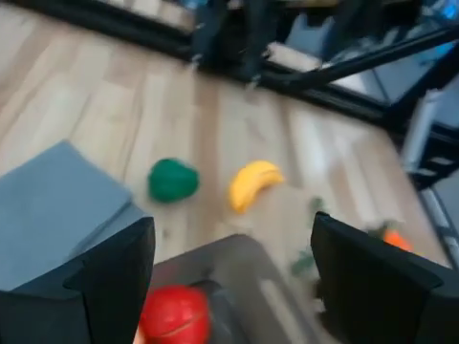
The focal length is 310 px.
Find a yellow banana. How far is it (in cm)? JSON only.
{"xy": [260, 175], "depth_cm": 38.6}
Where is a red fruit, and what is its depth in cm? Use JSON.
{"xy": [175, 320], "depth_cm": 22.7}
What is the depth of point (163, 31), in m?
0.54
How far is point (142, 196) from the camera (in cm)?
34.4
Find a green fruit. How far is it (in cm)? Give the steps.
Pixel: (173, 177)
Opposite edges: (148, 180), (198, 180)
Span in the image = 198 - 148 = 50 px
Physical span ≈ 5.3 cm
Distance = focal length · physical span / span in the image = 310 · 5.3 / 50 = 32.9 cm
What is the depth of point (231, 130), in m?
0.47
